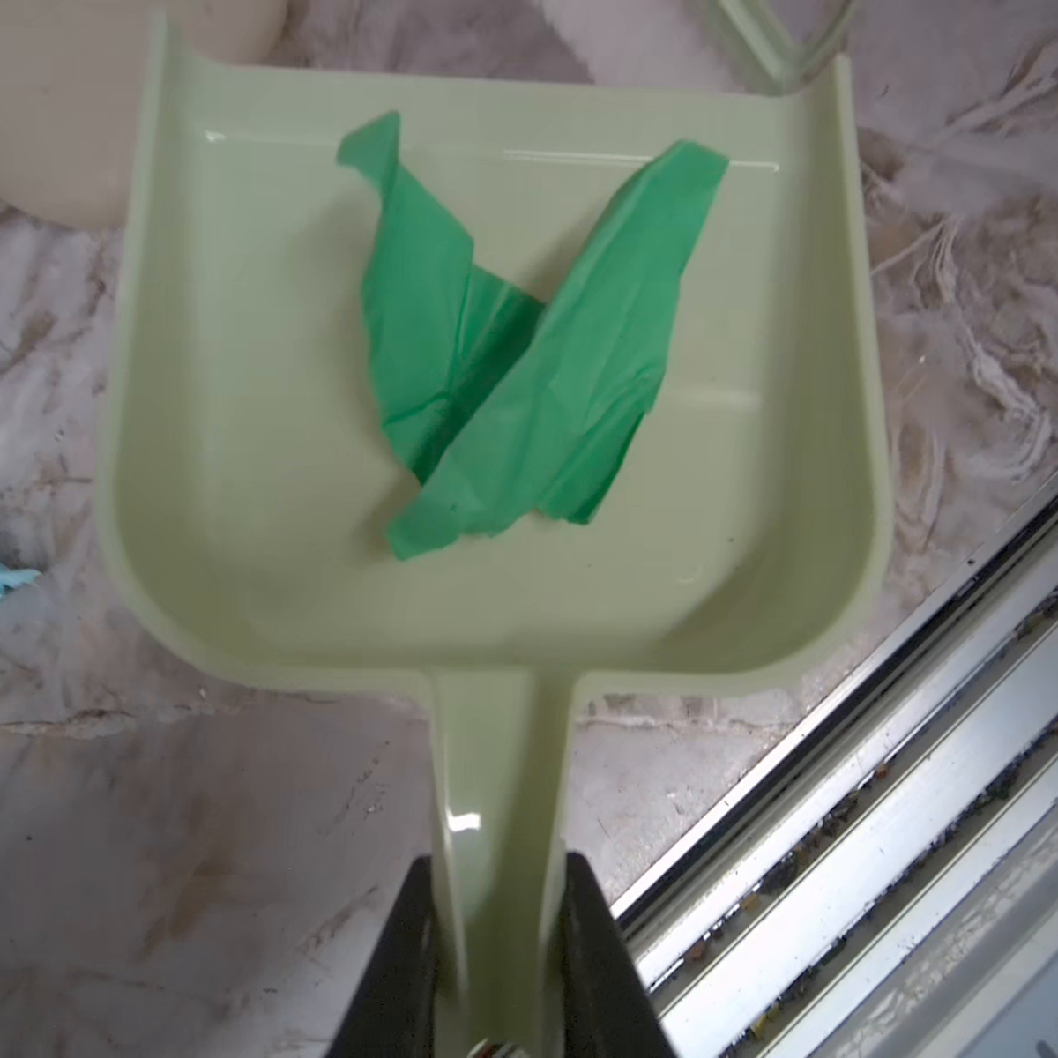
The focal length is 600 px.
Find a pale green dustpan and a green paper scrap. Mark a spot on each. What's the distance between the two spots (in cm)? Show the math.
Pale green dustpan: at (718, 578), depth ≈ 11.1 cm
Green paper scrap: at (517, 387), depth ≈ 10.4 cm
Offset across the image ≈ 4.9 cm
Depth offset = 11.1 - 10.4 = 0.7 cm
Total distance = √(offset across the image² + depth offset²) = √(4.9² + 0.7²) = 4.9 cm
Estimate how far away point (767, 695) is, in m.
0.23
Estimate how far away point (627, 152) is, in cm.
12.0
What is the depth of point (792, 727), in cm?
22.5
